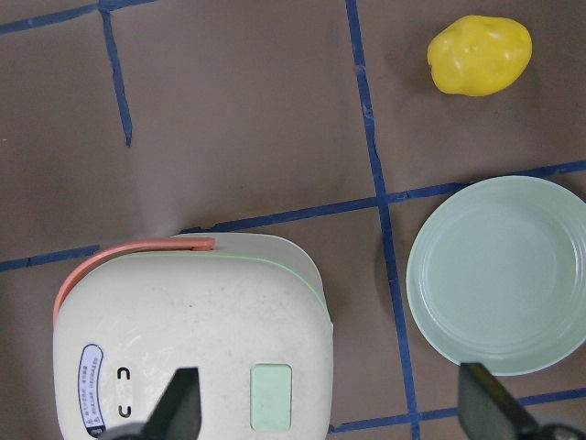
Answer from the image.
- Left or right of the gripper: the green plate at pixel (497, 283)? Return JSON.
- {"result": "right"}
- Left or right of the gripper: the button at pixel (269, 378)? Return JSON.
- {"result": "left"}
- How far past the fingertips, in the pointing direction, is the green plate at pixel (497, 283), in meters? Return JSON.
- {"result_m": 0.270}
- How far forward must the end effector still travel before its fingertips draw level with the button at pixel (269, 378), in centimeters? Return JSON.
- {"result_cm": 10.5}
